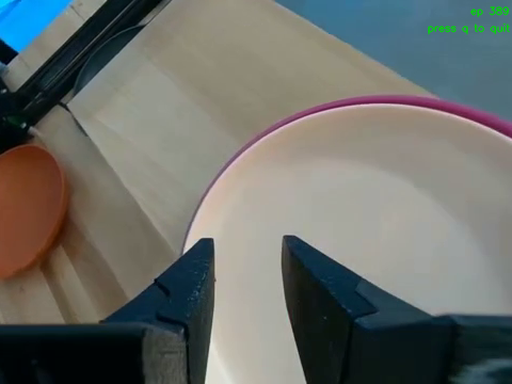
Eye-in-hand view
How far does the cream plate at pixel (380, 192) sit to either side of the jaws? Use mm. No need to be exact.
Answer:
Right by 77 millimeters
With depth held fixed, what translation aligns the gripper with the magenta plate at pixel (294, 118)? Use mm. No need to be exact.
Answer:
Right by 34 millimeters / up by 26 millimeters
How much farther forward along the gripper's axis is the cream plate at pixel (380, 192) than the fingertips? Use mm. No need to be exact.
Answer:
78 millimeters
